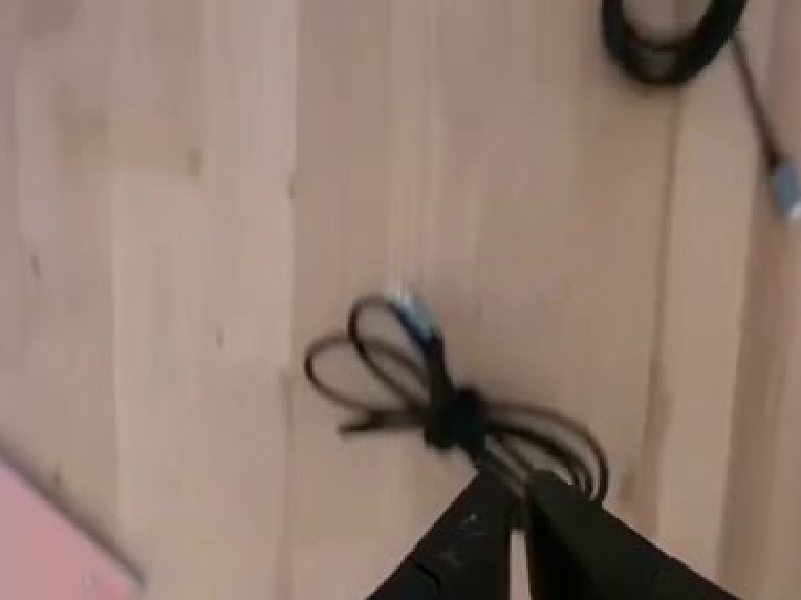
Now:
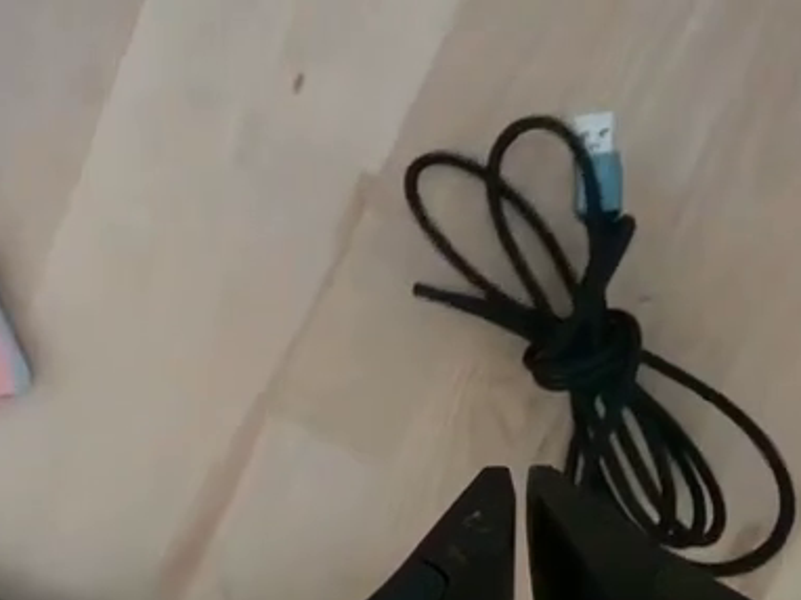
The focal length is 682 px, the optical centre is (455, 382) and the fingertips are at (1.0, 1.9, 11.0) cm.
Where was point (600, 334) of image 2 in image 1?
[457, 404]
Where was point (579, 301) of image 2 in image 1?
[433, 393]
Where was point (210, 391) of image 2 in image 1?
[249, 546]
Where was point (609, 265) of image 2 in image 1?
[439, 365]
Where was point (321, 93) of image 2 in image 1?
[236, 340]
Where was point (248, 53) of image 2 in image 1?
[184, 333]
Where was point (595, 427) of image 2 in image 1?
[482, 456]
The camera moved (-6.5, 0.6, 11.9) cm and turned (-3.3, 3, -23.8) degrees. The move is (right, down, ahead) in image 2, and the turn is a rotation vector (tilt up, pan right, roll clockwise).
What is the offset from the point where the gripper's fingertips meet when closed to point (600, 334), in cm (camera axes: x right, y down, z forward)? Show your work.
In image 1: (457, 404)
Lens distortion: small
Without the rotation = (457, 404) rotated by (3.3, -3, 23.8) degrees = (421, 357)
Disparity in x = 421 - 600 = -179 px
Pixels from centre = 421 - 455 = -34 px
Depth = (focal length · move right - pixels from centre · move ahead) / disparity = (682 · (-6.5) - (-34) · 11.9) / (-179) = (-4433 - (-404.6)) / (-179) = -4028.4 / (-179) = 22.5 cm
Right of the camera = (x - centre x) · depth / focal length = (600 - 455) · 22.5 / 682 = 4.8 cm
Down from the camera = (y - centre y) · depth / focal length = (334 - 382) · 22.5 / 682 = -1.6 cm
From the fingertips = (right, down, depth) - fingertips = (4.8, -1.6, 22.5) - (1.0, 1.9, 11.0) = (3.8, -3.5, 11.5) cm
Between the fingers? no
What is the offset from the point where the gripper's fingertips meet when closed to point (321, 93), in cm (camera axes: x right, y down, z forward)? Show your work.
In image 1: (236, 340)
Lens distortion: small
Without the rotation = (236, 340) rotated by (3.3, -3, 23.8) degrees = (240, 206)
Disparity in y = 206 - 93 = 113 px
Pixels from centre = 206 - 382 = -176 px
Depth = (focal length · move down - pixels from centre · move ahead) / disparity = (682 · 0.6 - (-176) · 11.9) / 113 = (409.2 - (-2094.4)) / 113 = 2503.6 / 113 = 22.2 cm
Right of the camera = (x - centre x) · depth / focal length = (321 - 455) · 22.2 / 682 = -4.4 cm
Down from the camera = (y - centre y) · depth / focal length = (93 - 382) · 22.2 / 682 = -9.4 cm
From the fingertips = (right, down, depth) - fingertips = (-4.4, -9.4, 22.2) - (1.0, 1.9, 11.0) = (-5.4, -11.3, 11.2) cm
Between the fingers? no
